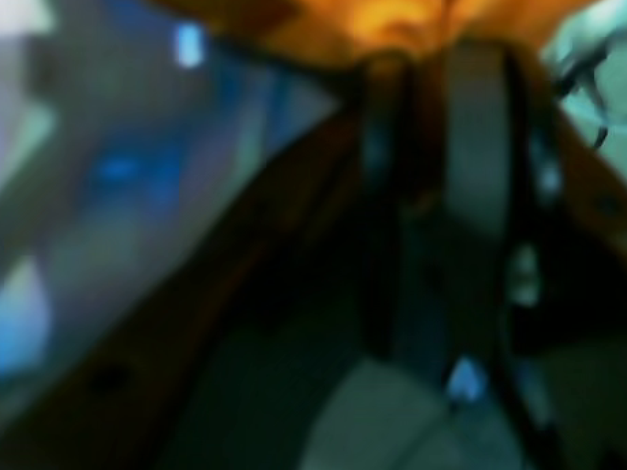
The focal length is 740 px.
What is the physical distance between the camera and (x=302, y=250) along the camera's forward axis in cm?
8.4

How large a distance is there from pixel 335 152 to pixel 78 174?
40 mm

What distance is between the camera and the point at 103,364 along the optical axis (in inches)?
2.81

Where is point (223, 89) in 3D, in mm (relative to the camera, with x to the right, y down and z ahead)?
(-12, -20, 105)

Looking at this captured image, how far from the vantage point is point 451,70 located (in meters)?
0.092

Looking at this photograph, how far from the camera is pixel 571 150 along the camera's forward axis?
89 mm

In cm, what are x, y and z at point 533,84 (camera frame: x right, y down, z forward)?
(2.8, -1.9, 9.2)

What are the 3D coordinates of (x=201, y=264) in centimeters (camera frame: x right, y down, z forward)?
(-1.1, 0.3, 8.3)

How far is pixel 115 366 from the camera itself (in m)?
0.071

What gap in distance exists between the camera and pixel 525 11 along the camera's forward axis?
0.098m

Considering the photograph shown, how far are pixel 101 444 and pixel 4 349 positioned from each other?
0.240 ft

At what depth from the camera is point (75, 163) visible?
11.3 cm

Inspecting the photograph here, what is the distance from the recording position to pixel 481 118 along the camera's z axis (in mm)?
87

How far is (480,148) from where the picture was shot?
3.40 inches
